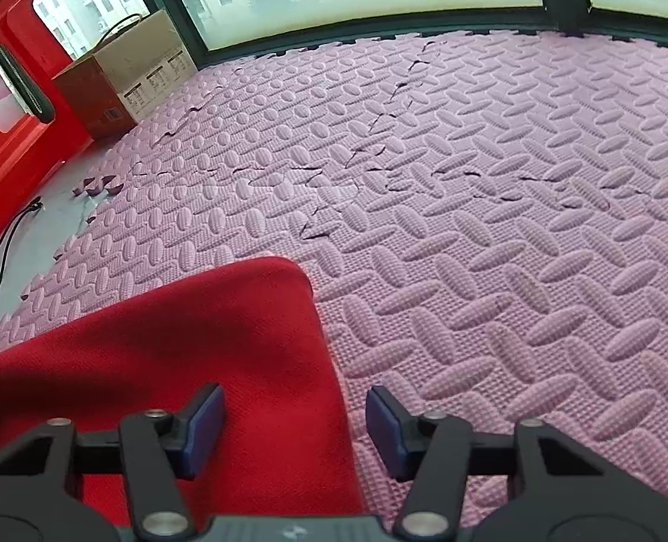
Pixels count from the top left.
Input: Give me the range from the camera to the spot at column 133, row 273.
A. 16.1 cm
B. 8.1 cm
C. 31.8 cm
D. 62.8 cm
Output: C
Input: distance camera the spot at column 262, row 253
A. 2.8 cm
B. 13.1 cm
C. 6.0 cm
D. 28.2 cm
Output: D
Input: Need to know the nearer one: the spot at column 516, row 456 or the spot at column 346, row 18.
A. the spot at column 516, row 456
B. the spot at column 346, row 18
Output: A
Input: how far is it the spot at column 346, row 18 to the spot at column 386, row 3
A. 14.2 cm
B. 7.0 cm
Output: B
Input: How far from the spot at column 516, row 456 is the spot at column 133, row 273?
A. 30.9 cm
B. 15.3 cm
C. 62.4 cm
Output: A
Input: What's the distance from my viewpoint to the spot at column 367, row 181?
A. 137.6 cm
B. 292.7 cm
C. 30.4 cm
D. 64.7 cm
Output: C
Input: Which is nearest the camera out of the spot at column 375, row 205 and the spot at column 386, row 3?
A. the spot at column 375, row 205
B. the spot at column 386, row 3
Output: A
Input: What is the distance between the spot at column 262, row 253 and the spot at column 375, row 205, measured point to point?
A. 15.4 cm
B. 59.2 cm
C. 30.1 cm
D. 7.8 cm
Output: D
